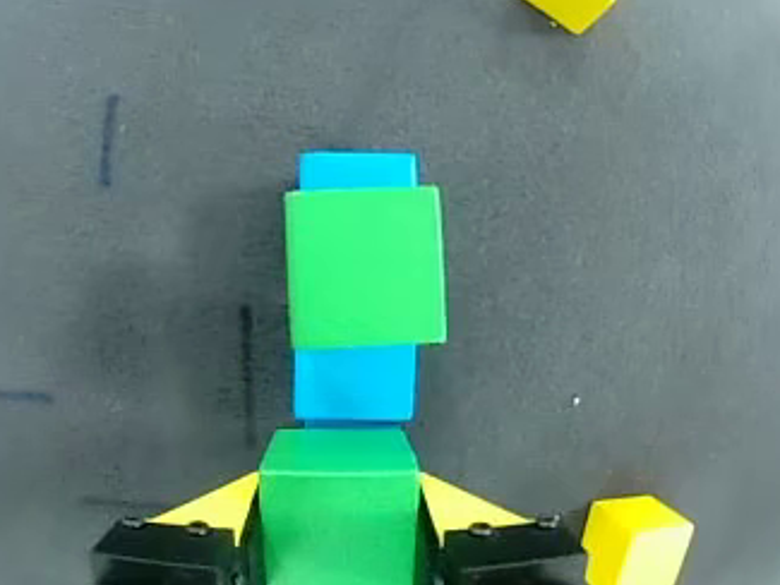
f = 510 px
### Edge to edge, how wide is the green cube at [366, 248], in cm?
2.9 cm wide.

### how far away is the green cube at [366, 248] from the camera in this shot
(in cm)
9.4 cm.

